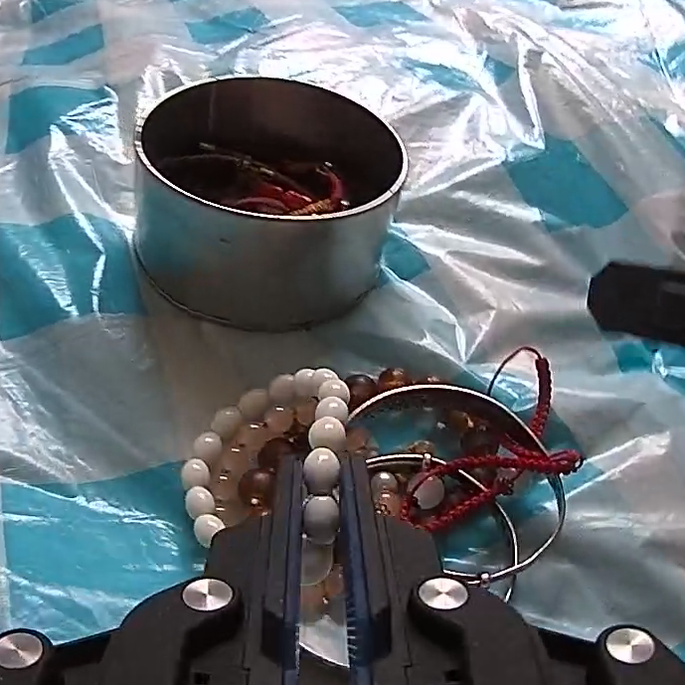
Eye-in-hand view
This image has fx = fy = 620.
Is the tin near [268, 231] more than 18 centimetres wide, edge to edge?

Nope

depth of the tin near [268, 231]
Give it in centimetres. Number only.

18.2

